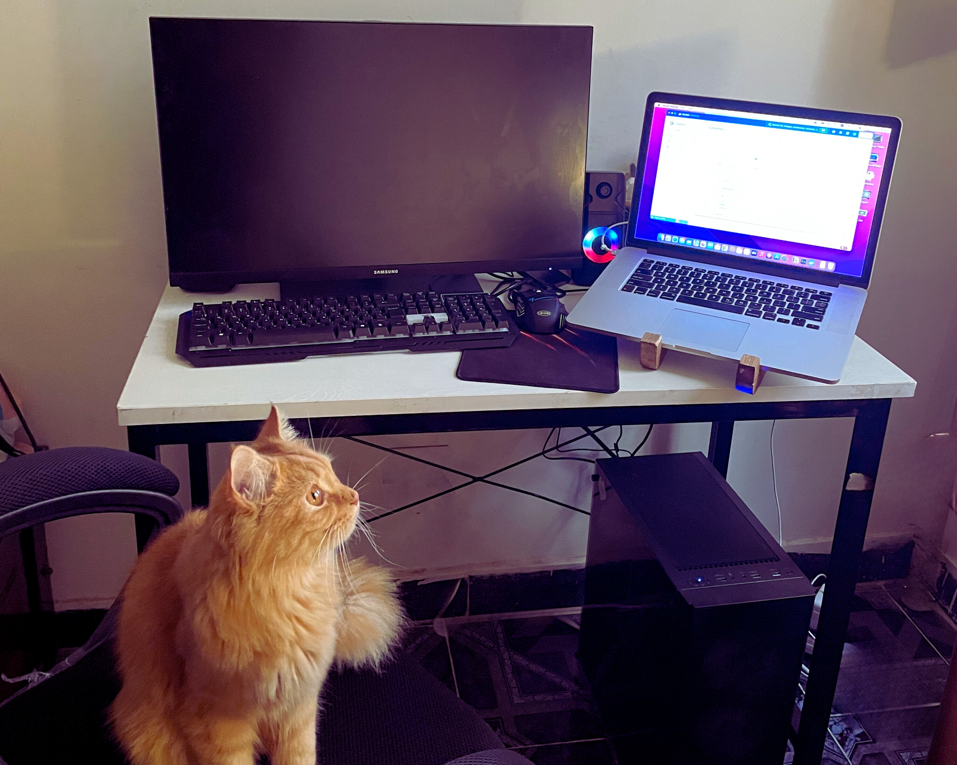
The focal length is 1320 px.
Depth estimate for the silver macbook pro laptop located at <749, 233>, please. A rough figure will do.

Approximately 165 centimetres.

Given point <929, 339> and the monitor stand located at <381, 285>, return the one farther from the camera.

Point <929, 339>, by depth.

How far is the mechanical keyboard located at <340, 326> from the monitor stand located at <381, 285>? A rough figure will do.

approx 18 centimetres

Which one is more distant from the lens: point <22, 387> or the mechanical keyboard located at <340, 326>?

Point <22, 387> sits farther back.

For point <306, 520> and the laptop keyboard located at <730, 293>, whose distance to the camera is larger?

The laptop keyboard located at <730, 293> lies farther out.

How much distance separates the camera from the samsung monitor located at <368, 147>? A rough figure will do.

I'd estimate 161 centimetres.

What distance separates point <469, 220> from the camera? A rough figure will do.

Approximately 167 centimetres.

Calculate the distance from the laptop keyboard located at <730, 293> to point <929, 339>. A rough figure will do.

roughly 54 centimetres

